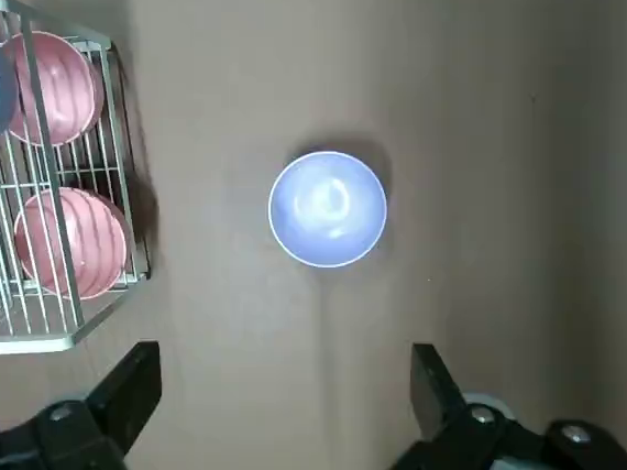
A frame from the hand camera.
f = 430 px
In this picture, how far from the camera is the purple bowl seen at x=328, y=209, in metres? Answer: About 0.529 metres from the camera.
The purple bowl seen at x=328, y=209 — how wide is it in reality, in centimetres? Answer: I'd say 13.7 centimetres.
